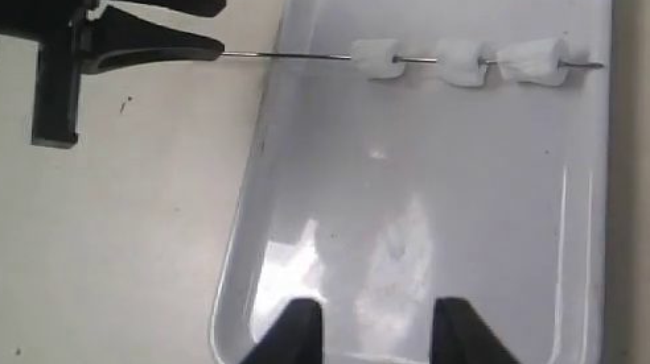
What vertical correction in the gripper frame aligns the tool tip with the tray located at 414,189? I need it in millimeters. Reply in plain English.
For the arm to point straight at the tray located at 414,189, its up/down shift in the tool frame is 43 mm down.
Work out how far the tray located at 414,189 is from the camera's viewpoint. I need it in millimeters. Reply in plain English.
By my estimate, the tray located at 414,189 is 308 mm from the camera.
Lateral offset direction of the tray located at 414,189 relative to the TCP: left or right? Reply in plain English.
The lateral correction needed for the tray located at 414,189 is to the right.
